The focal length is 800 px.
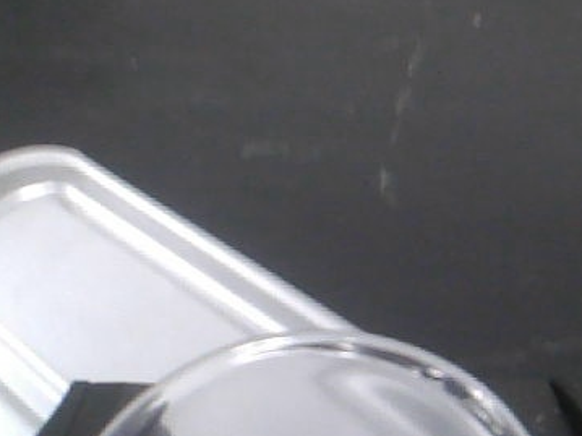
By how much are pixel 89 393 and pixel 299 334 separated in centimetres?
2.8

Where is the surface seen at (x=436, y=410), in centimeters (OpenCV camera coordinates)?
(1.8, 2.4, 9.8)

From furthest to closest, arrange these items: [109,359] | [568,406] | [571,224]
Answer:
1. [571,224]
2. [109,359]
3. [568,406]

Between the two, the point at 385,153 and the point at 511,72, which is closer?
the point at 385,153

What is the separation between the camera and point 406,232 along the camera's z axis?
0.212 metres

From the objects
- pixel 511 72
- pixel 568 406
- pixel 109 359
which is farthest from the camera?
pixel 511 72

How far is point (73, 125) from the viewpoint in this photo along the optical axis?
9.98 inches

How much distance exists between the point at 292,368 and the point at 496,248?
0.112 metres

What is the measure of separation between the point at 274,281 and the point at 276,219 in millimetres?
25

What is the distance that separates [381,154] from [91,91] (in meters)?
0.100

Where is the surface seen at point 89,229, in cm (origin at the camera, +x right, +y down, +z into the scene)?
(-5.2, 0.3, 21.0)

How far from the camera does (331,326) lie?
0.189 metres

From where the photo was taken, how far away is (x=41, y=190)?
223 mm

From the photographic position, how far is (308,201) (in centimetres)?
22.2

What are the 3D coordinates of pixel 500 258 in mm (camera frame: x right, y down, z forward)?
(53, 10, 204)

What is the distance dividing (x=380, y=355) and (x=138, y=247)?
0.114 metres

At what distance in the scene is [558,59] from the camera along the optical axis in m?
0.269

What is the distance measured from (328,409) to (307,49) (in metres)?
0.194

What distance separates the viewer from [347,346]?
0.105 m

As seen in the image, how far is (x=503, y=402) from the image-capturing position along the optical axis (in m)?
0.099

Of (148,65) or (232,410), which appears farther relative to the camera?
(148,65)

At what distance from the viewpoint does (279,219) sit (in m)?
0.217
